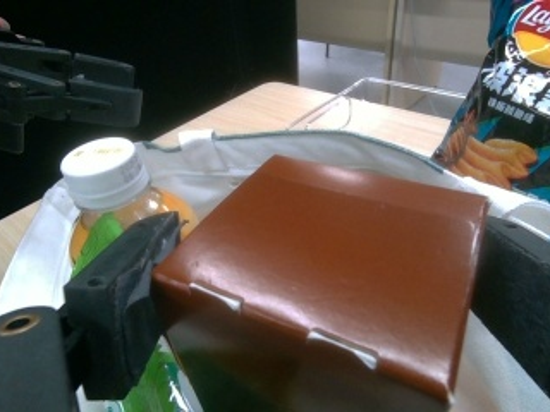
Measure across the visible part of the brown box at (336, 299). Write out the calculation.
Actual size ≈ 4.6 cm
Edges: (157, 267), (465, 322)
Apparent size = √((465 - 157)² + (322 - 267)²) = 313 px
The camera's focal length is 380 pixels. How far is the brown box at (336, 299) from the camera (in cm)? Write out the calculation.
Depth = focal length × actual size / apparent size = 380 × 4.6 / 313 = 5.6 cm
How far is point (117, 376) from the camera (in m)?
0.07
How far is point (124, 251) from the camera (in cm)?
7.2
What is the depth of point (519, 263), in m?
0.07
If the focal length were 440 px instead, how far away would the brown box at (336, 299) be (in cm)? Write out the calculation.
Depth = focal length × actual size / apparent size = 440 × 4.6 / 313 = 6.5 cm
